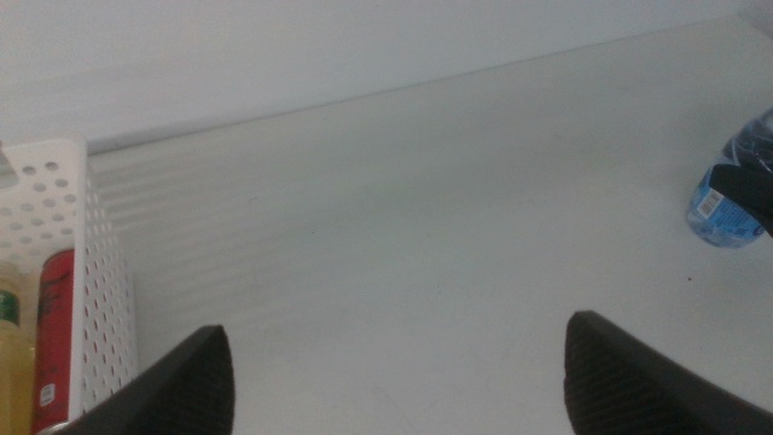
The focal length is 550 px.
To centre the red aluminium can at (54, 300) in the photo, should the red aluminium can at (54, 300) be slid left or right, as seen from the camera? right
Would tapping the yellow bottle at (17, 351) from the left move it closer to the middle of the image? yes
